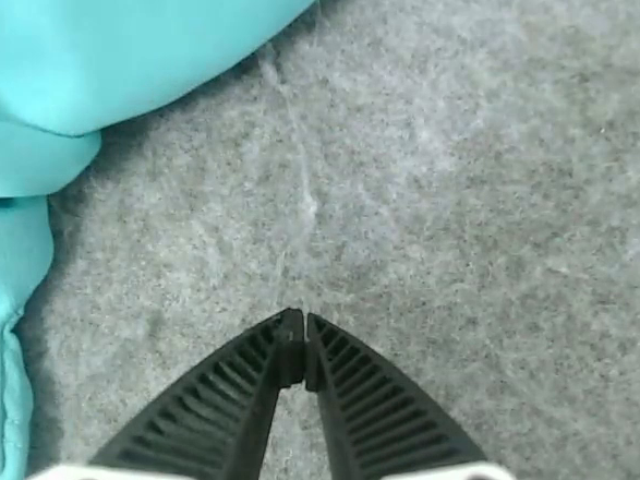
The camera sees the teal shirt near (x=111, y=48) at a depth of 13 cm.
The camera sees the spot at (x=629, y=91) at a depth of 14 cm.
The camera sees the spot at (x=393, y=479) at a depth of 7 cm.
The camera sees the spot at (x=437, y=237) at a depth of 14 cm.
The camera sees the spot at (x=340, y=141) at a depth of 14 cm.
The camera sees the spot at (x=254, y=407) at a depth of 9 cm.
The 3D distance between the teal shirt near (x=111, y=48) and the spot at (x=566, y=323) comes to 14 cm.
